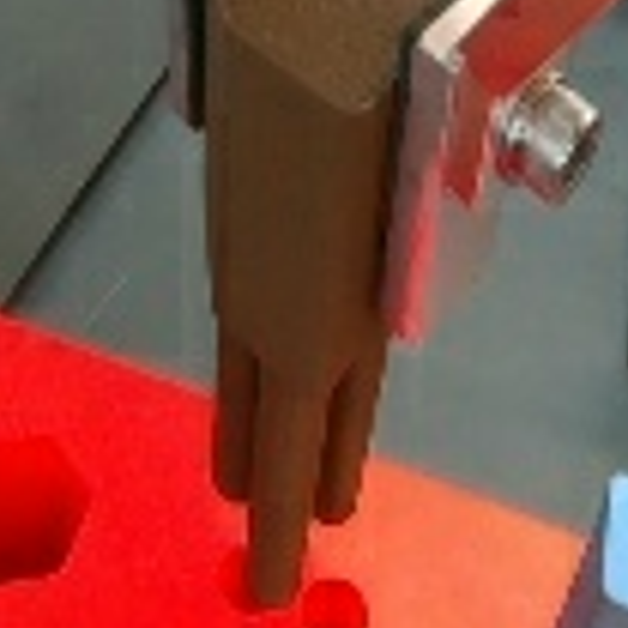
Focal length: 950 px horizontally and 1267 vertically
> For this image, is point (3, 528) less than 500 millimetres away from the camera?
yep
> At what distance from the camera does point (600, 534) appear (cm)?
17.5 centimetres
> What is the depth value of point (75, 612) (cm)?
20.5 centimetres
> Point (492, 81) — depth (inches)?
4.2 inches
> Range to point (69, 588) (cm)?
20.8 centimetres
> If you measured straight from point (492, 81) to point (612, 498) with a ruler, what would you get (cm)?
9.0 centimetres
